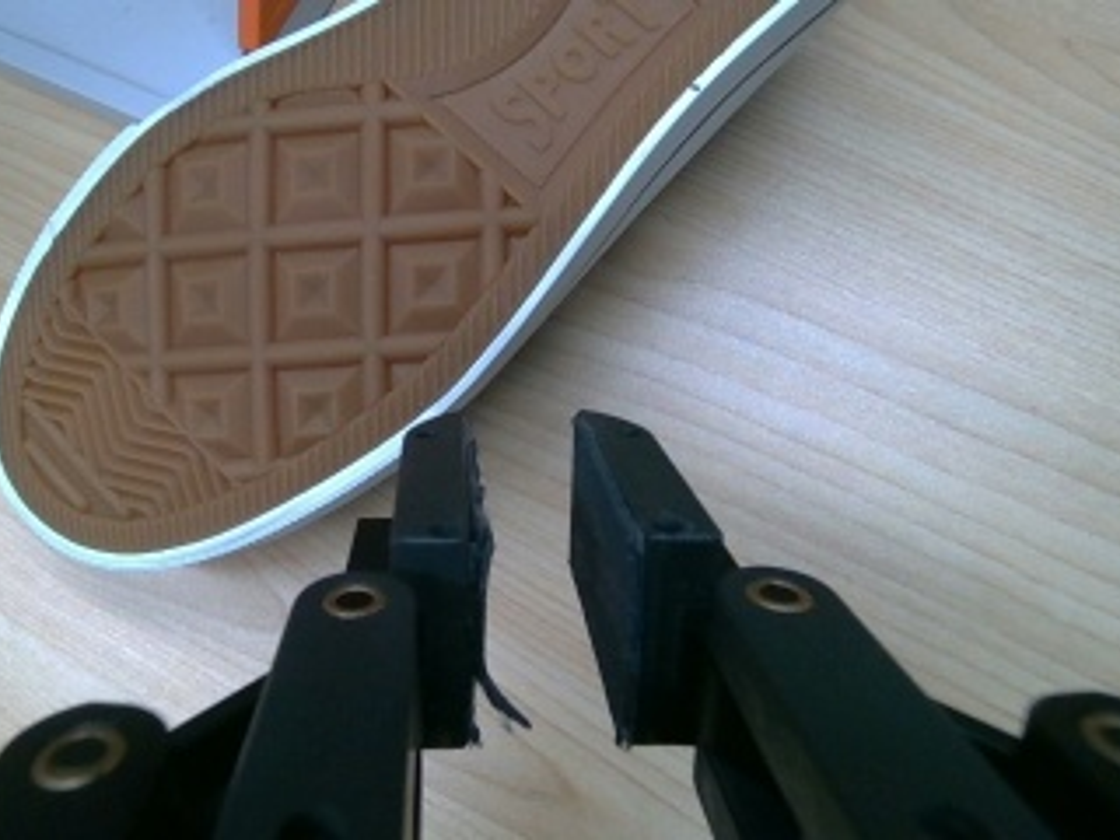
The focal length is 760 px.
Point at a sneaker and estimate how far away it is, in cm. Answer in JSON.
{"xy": [309, 253], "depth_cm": 15.5}
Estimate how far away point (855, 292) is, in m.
0.194
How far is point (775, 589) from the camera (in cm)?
7.3
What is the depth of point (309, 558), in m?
0.193
